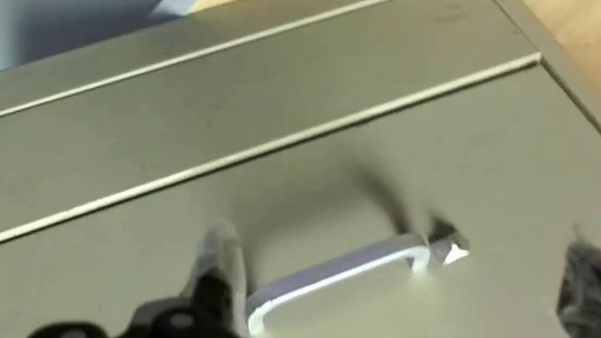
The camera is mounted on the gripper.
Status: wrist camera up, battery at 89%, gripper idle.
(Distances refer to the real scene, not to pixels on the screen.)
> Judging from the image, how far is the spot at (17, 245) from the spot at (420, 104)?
0.237 metres
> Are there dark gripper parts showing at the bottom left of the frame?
Yes, at the bottom left.
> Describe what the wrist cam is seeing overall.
A close, tilted view of a grey-green cabinet or drawer front with a shiny bar handle and two pale strips running across it. Blurry gripper parts show at the lower left and right edges. There's a bit of tan surface in the top right corner and a bluish-grey area at the top left.
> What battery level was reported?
89%
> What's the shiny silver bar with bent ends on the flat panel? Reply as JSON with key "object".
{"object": "handle"}
